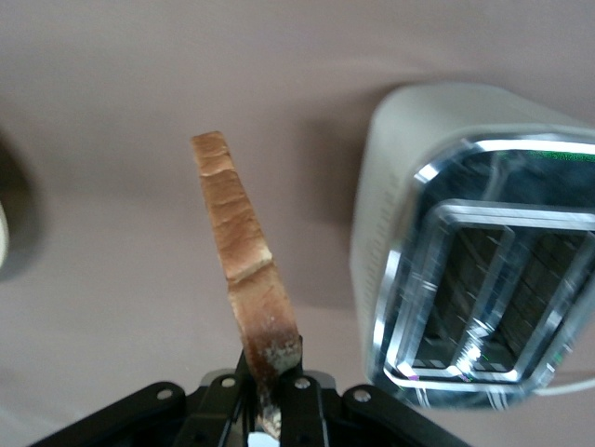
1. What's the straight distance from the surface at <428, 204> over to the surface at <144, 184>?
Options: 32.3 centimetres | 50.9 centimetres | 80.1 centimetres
32.3 centimetres
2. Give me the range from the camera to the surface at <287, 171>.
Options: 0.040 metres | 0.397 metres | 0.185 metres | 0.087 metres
0.397 metres
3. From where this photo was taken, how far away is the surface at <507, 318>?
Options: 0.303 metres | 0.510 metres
0.303 metres
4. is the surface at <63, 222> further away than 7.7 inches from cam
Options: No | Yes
Yes
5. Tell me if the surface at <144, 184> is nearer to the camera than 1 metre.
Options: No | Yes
Yes
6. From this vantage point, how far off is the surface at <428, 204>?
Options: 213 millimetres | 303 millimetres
213 millimetres
